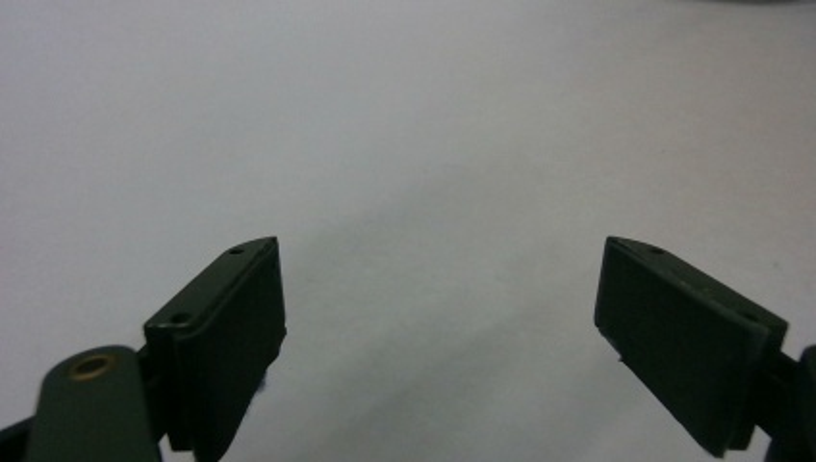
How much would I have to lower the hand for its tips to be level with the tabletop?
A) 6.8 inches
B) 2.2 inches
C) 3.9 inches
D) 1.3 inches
D) 1.3 inches
